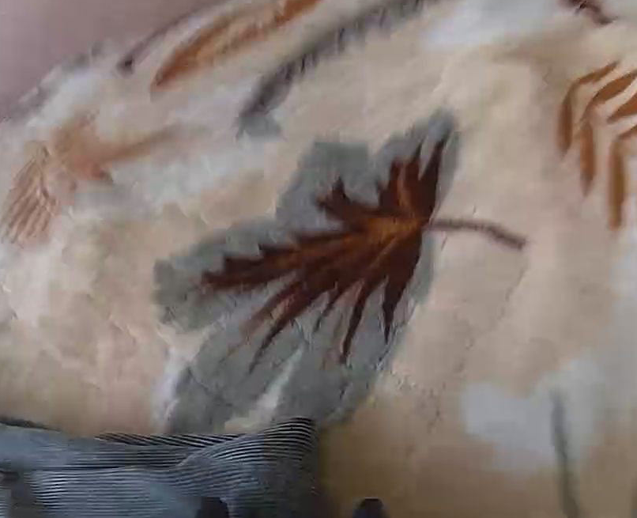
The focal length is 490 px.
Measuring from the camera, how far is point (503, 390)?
0.445 ft

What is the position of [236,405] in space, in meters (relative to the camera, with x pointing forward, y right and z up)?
(0.162, -0.028, -0.050)

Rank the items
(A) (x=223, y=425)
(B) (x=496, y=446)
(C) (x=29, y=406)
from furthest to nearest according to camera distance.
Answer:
1. (C) (x=29, y=406)
2. (A) (x=223, y=425)
3. (B) (x=496, y=446)

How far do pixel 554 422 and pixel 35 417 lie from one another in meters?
0.21

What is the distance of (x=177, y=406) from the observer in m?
0.17

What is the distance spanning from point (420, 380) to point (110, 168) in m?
0.24

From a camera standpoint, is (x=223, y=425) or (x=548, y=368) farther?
(x=223, y=425)

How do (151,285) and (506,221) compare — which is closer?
(506,221)

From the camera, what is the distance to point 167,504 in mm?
124

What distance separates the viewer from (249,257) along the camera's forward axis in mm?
203

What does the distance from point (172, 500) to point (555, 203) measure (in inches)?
6.68

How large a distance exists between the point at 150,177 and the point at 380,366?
7.05 inches

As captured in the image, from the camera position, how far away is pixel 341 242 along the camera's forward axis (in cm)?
19.2

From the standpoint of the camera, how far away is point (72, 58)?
500mm

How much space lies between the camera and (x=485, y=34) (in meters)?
0.25

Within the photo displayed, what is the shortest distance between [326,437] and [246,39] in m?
0.31

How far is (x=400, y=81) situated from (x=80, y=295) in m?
0.20

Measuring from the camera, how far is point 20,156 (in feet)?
1.22

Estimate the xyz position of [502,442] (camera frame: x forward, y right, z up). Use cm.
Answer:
(12.6, 5.4, -5.0)

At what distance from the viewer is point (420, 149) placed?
8.19 inches

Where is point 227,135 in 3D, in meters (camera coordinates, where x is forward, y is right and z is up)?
(0.266, -0.049, 0.071)

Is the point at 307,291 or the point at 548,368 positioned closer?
the point at 548,368

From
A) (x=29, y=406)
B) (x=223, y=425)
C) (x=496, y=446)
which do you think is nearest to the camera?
(x=496, y=446)
